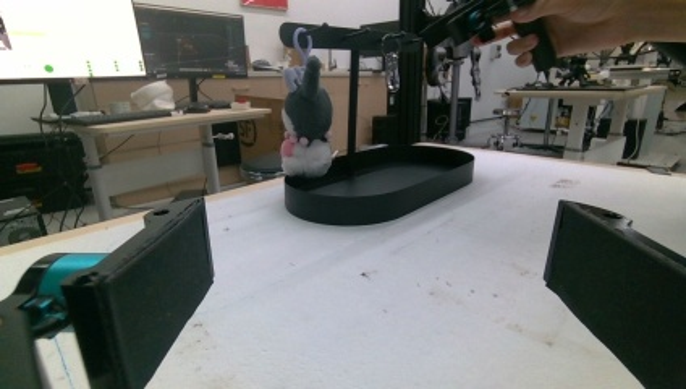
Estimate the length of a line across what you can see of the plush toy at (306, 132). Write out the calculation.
True size: about 12.8 cm
Edge pixels: (305, 176), (309, 58)
Size in the image = sqrt((309 - 305)^2 + (176 - 58)^2) = 118 px
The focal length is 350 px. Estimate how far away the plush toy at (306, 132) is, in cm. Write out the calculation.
Depth = focal length * true size / size in the image = 350 * 12.8 / 118 = 38.0 cm
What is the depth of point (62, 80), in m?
1.36
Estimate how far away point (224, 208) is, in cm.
39.3
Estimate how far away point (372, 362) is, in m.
0.17
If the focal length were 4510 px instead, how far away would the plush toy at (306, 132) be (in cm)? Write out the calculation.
Depth = focal length * true size / size in the image = 4510 * 12.8 / 118 = 489.2 cm
